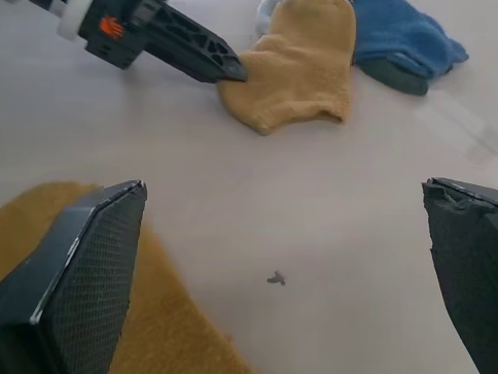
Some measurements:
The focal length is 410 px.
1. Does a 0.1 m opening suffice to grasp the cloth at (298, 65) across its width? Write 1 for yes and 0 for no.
1
